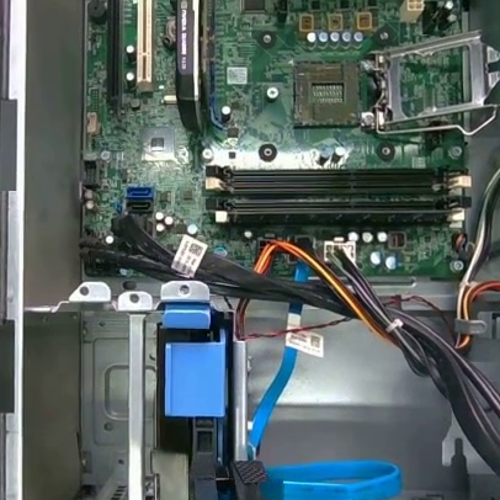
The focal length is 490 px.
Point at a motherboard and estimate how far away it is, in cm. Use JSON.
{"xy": [249, 122], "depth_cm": 31.8}
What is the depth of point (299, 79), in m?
0.32
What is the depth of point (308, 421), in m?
0.33
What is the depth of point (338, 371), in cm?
32.8
